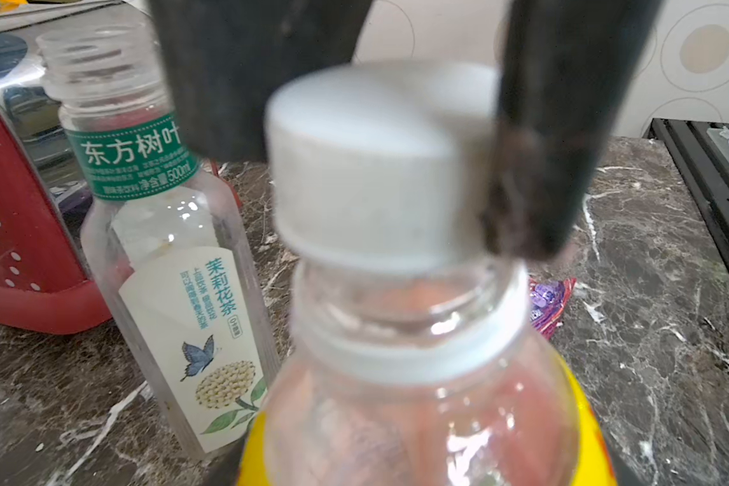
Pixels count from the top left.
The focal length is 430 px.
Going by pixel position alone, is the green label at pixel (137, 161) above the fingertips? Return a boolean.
True

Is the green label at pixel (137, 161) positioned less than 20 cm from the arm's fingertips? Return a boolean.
True

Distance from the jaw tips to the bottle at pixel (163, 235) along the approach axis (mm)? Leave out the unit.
86

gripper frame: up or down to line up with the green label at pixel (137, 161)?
up

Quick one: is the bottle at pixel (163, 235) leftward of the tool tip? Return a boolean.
True

